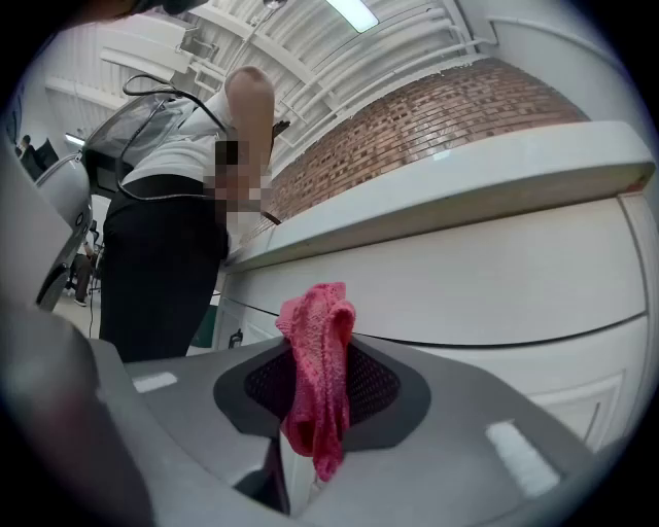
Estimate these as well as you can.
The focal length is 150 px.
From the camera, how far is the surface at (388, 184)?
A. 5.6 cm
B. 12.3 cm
B.
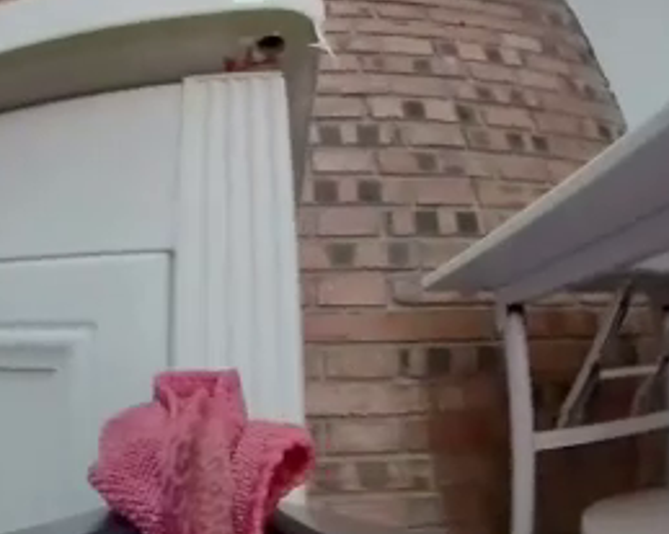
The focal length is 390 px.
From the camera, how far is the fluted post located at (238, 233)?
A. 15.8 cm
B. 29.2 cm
A.
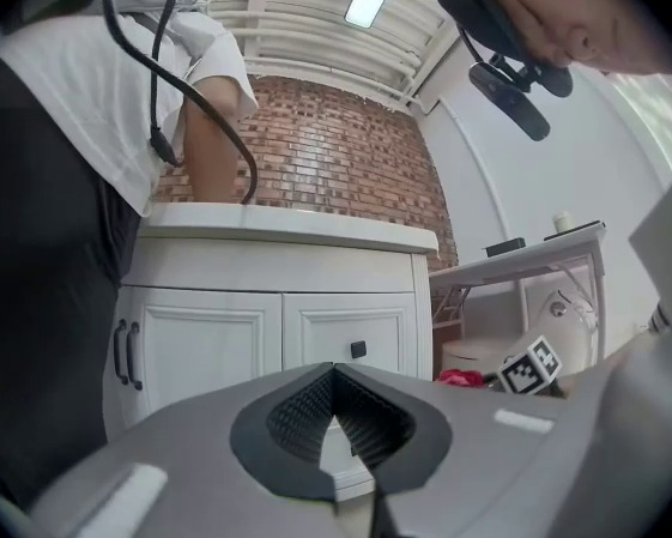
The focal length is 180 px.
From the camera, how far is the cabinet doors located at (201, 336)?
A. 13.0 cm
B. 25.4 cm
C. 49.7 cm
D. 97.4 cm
B.
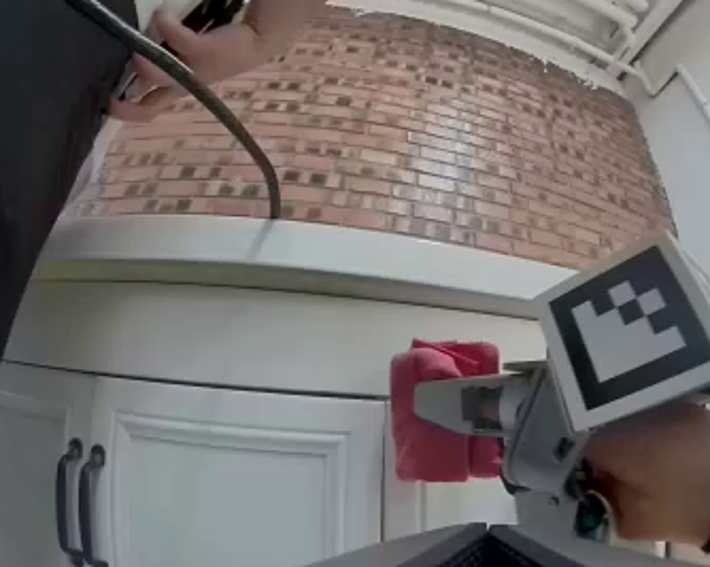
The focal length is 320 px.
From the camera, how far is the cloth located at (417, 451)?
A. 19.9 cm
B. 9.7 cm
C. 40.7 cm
A.
